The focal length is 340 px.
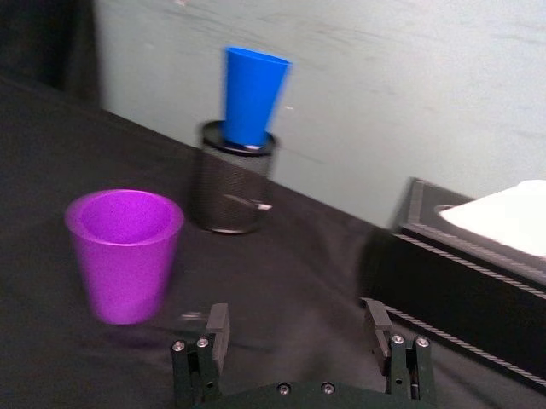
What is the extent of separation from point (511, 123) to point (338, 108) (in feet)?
0.983

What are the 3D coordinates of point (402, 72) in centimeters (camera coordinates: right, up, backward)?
(23.5, 23.9, -60.3)

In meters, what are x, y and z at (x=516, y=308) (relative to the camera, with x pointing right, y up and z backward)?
(0.188, -0.080, -0.257)

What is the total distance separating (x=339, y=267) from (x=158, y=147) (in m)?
0.327

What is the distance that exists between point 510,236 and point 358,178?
438 millimetres

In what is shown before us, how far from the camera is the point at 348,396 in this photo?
0.109 m

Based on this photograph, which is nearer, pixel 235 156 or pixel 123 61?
pixel 235 156

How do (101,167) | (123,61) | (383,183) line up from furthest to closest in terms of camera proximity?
(123,61), (383,183), (101,167)

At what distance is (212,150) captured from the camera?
1.056 feet

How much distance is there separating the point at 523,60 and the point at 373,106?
0.777 feet

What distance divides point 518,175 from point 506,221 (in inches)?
14.82

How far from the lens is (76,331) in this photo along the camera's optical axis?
227 millimetres

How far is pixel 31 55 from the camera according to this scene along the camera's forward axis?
0.762 meters

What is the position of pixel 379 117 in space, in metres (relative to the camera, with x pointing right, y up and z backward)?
(0.207, 0.171, -0.649)

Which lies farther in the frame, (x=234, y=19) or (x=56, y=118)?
(x=234, y=19)

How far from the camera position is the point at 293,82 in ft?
2.302

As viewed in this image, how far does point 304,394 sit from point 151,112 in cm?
92.9

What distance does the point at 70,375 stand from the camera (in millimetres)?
203

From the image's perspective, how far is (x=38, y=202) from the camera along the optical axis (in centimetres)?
33.4

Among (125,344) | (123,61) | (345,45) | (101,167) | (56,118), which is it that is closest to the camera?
(125,344)

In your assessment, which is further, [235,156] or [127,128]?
[127,128]

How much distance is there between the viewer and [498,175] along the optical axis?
594mm

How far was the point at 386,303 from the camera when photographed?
30.4 cm
